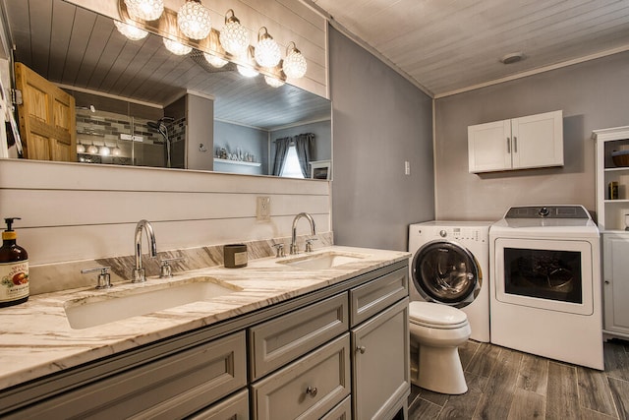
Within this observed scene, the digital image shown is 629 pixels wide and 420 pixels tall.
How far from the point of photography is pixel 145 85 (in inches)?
48.0

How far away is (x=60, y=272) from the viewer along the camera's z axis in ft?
3.21

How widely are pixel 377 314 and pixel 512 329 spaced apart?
5.34 ft

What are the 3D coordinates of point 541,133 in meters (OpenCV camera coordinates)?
(2.00, -0.68, 2.67)

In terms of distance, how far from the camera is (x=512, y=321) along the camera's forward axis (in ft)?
7.68

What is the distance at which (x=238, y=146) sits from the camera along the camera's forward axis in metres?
1.52

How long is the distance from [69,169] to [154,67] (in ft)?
1.72

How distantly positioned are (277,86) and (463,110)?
2537mm

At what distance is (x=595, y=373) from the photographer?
6.61ft

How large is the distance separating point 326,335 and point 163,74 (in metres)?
1.23

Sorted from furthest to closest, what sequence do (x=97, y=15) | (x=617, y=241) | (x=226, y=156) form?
1. (x=617, y=241)
2. (x=226, y=156)
3. (x=97, y=15)

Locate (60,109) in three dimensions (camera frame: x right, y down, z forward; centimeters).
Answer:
(-85, -34, 102)

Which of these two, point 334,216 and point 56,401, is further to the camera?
point 334,216

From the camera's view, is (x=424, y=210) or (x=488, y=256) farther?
(x=424, y=210)

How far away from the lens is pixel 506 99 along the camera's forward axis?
3.10 meters

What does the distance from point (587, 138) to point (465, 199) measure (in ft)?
3.71

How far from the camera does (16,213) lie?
922 millimetres

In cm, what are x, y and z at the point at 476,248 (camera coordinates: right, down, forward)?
(133, 32, 249)

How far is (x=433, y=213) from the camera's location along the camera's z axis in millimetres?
3533

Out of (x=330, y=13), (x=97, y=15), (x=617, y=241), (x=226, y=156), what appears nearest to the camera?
(x=97, y=15)

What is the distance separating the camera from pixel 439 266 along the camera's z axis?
2744mm

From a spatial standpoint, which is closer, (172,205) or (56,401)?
(56,401)

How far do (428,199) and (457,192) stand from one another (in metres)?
0.35
